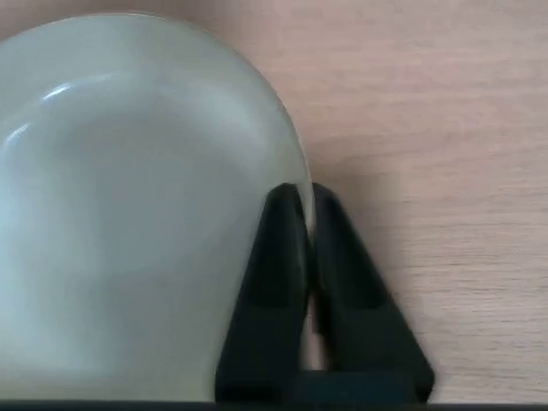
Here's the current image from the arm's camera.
- the dish located at <105, 206> distance to camera (inches): 5
- camera-to-surface at <394, 223> distance (inches): 6
- camera depth of the surface at <454, 119> (inches): 6
- the dish located at <105, 206> / the surface at <317, 51> distance (inches): 4
- distance the surface at <307, 112> to the surface at <21, 340> (inches): 5
- distance from camera to the surface at <307, 112> (inches): 6
- depth reading for the surface at <226, 256> (inches): 5
- distance from camera to the surface at <21, 340> (inches): 5
